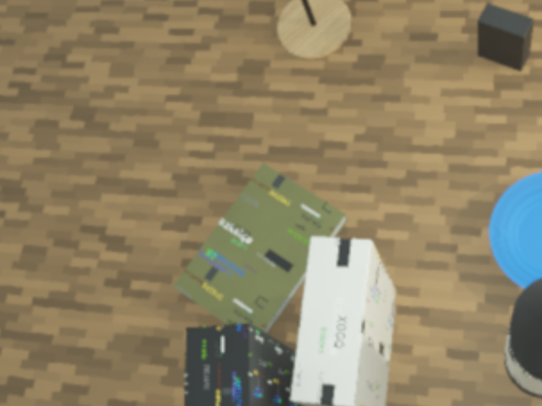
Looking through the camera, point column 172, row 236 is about 1.023 m away.
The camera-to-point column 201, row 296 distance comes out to 0.964 m.
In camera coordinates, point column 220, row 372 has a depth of 0.632 m.
